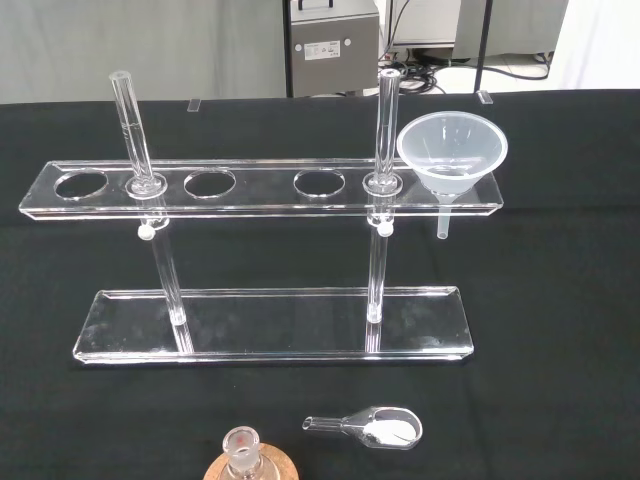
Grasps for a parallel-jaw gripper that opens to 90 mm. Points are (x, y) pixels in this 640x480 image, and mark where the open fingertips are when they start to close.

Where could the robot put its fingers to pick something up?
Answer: [[370, 401], [379, 458]]

